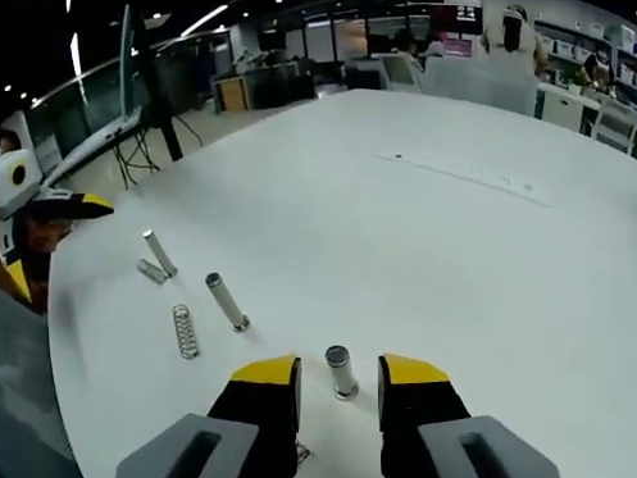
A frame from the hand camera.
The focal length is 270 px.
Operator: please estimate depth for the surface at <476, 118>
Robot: 60.8 centimetres
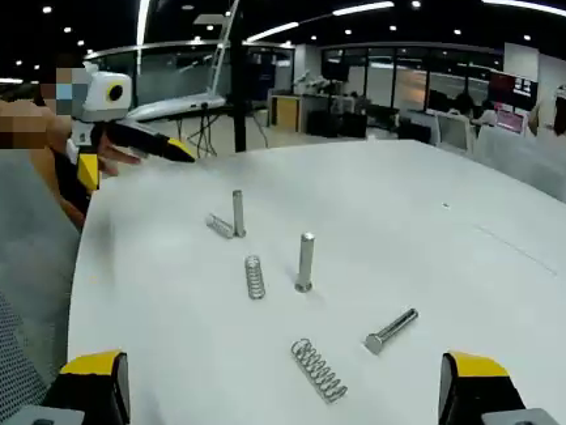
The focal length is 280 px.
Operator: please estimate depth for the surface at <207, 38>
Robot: 475.9 centimetres
